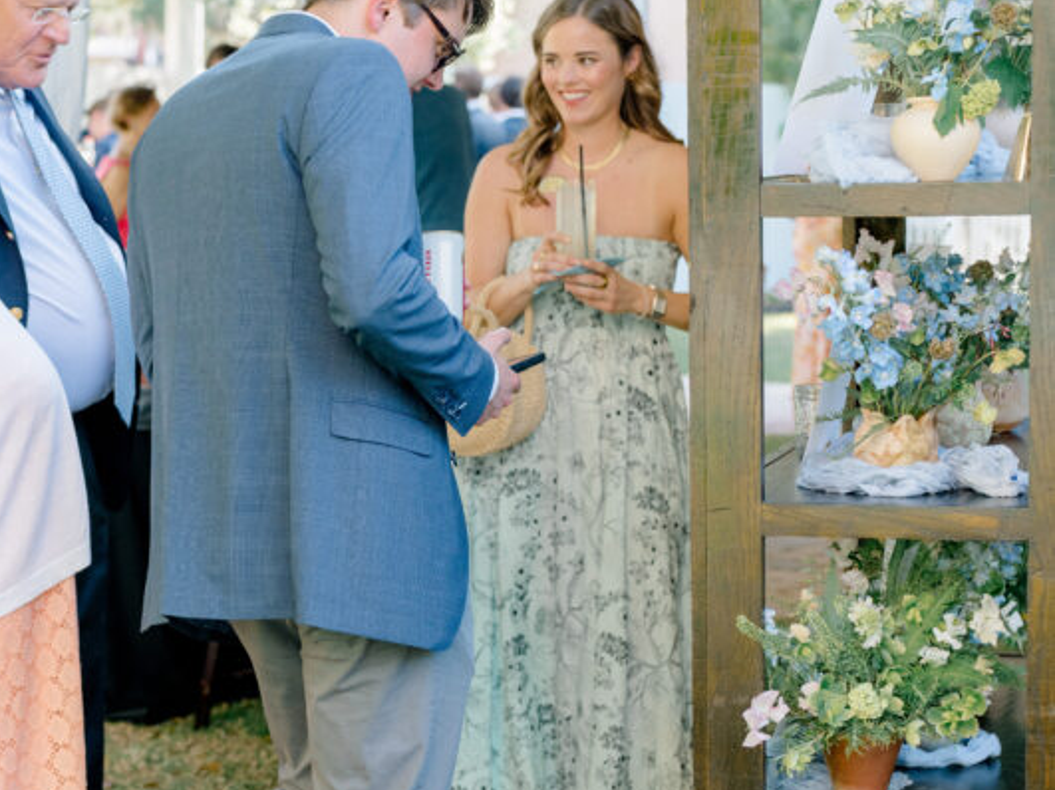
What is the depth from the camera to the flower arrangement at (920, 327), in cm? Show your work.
Edge pixels: (814, 318), (1029, 318)
Real span parallel to the image plane ≈ 28.1 cm
Span in the image = 1029 - 814 = 215 px
Focal length ≈ 2140 px
Distance from the camera = focal length · real span / span in the image = 2140 · 28.1 / 215 = 279.7 cm
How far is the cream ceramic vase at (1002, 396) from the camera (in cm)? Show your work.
Edge pixels: (1005, 374), (1005, 432)
Real span parallel to the image plane ≈ 8.9 cm
Span in the image = 432 - 374 = 58 px
Distance from the camera = focal length · real span / span in the image = 2140 · 8.9 / 58 = 328.4 cm
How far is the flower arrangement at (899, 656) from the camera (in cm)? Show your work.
Edge pixels: (738, 627), (1024, 627)
Real span parallel to the image plane ≈ 36.7 cm
Span in the image = 1024 - 738 = 286 px
Distance from the camera = focal length · real span / span in the image = 2140 · 36.7 / 286 = 274.6 cm
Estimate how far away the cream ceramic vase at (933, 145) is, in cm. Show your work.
Edge pixels: (891, 120), (971, 160)
Real span parallel to the image plane ≈ 11.1 cm
Span in the image = √((971 - 891)² + (160 - 120)²) = 89 px
Distance from the camera = focal length · real span / span in the image = 2140 · 11.1 / 89 = 266.9 cm
